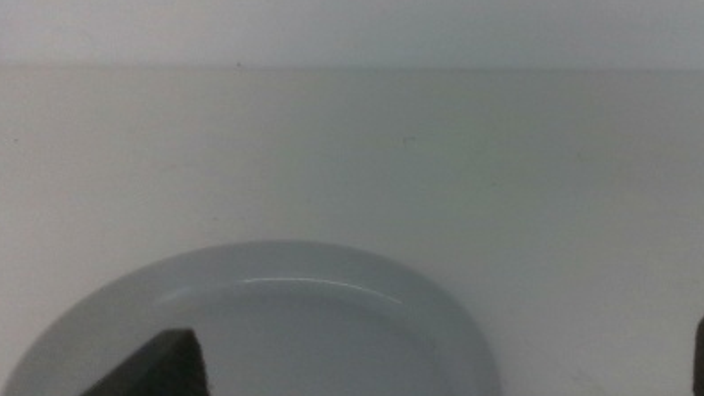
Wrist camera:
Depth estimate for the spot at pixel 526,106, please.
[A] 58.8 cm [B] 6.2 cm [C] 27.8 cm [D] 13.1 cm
[A] 58.8 cm
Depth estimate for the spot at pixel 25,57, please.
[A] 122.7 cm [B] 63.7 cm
[B] 63.7 cm
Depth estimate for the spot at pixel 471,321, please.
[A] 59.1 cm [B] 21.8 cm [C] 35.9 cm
[C] 35.9 cm
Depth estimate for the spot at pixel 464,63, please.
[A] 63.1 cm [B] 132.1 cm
[A] 63.1 cm
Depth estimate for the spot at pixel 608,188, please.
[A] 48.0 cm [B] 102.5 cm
[A] 48.0 cm
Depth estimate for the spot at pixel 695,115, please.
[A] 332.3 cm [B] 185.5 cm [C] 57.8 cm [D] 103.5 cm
[C] 57.8 cm
